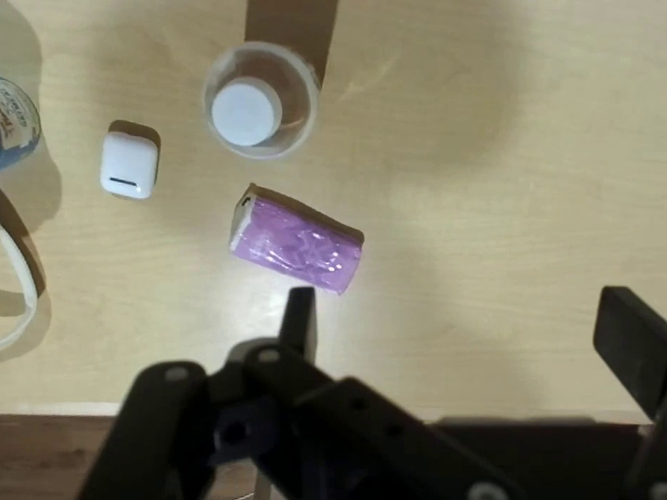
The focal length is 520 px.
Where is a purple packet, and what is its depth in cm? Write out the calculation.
Pixel: (299, 244)
Edges: (233, 215), (359, 262)
Span in the image = √((359 − 233)² + (262 − 215)²) = 134 px
Physical span ≈ 12.2 cm
Distance = focal length × physical span / span in the image = 520 × 12.2 / 134 = 47.3 cm
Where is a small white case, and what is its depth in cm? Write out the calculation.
Pixel: (130, 164)
Edges: (123, 196), (133, 136)
Span in the image = √((133 − 123)² + (196 − 136)²) = 61 px
Physical span ≈ 5.1 cm
Distance = focal length × physical span / span in the image = 520 × 5.1 / 61 = 43.5 cm
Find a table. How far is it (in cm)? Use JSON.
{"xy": [509, 234], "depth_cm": 50.2}
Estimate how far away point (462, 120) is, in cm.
46.0
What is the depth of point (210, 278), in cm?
50.1
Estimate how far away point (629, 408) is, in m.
0.587
